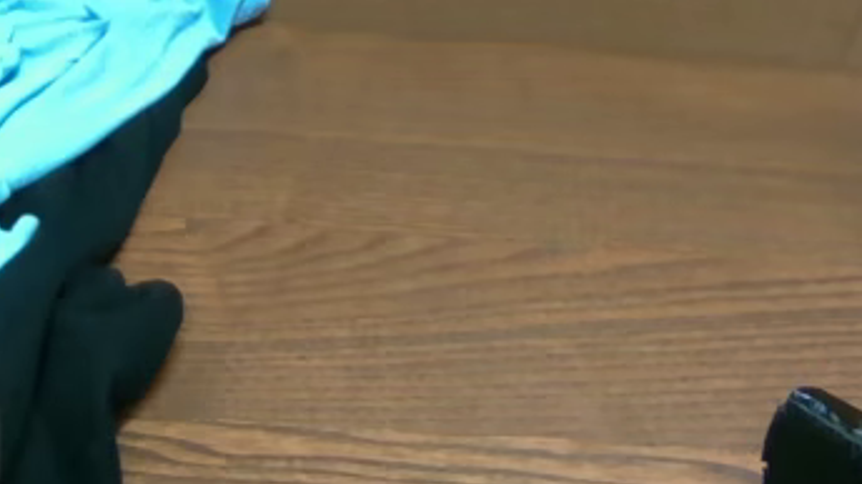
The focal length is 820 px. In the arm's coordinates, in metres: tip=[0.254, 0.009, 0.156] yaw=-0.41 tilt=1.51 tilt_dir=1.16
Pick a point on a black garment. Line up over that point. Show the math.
Black garment: at (73, 332)
Where the gripper would land: below the picture
Offset right in the picture ≈ -0.097 m
Offset up in the picture ≈ 0.146 m
Picture right, in the arm's axes = (cos(yaw), sin(yaw)) = (cos(-0.41), sin(-0.41)) = (0.917, -0.399)
Picture up, in the arm's axes = (-sin(yaw), cos(yaw)) = (0.399, 0.917)
Move = offset right × picture right + offset up × picture up = -0.097 × (0.917, -0.399) + 0.146 × (0.399, 0.917) = (-0.031, 0.173) m
Target = tip + move = (0.254, 0.009) + (-0.031, 0.173) = (0.223, 0.182) m
Distance to move = √((-0.031)² + 0.173²) = 0.176 m
Lined up before moving (within 0.02 m)? 0.176 ≥ 0.02, so no
